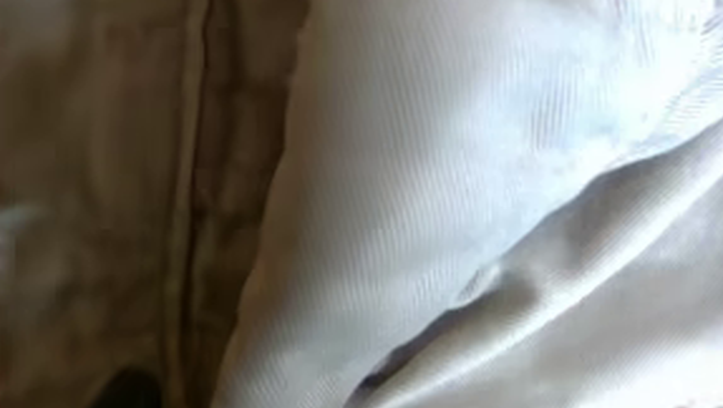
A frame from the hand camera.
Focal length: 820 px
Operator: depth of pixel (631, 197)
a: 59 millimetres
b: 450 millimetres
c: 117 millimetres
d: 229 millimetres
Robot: c
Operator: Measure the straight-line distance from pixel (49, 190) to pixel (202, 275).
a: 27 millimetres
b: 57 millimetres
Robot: a
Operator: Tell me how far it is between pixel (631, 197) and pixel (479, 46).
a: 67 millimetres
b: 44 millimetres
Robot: b
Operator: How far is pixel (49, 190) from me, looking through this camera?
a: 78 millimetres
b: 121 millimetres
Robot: b
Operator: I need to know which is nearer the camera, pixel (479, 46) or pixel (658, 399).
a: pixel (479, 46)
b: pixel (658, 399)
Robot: a
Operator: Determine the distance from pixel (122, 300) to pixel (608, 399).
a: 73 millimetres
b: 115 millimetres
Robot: a
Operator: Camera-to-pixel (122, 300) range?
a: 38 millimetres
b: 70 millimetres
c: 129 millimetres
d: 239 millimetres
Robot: c
